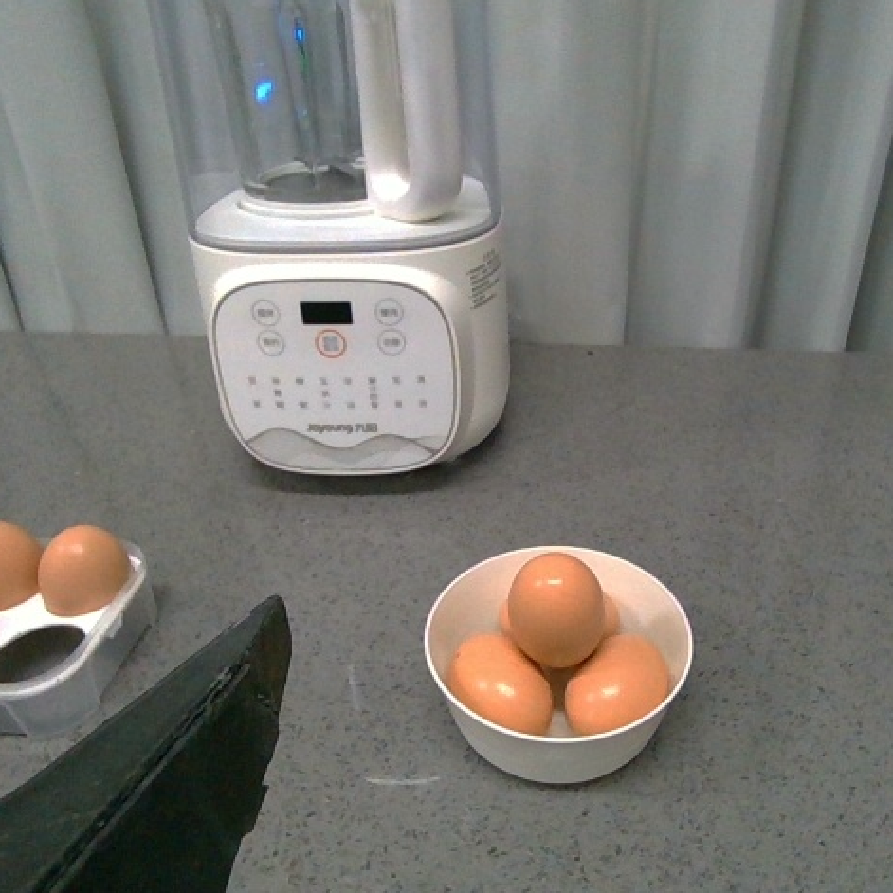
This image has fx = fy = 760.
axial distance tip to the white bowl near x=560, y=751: 12 centimeters
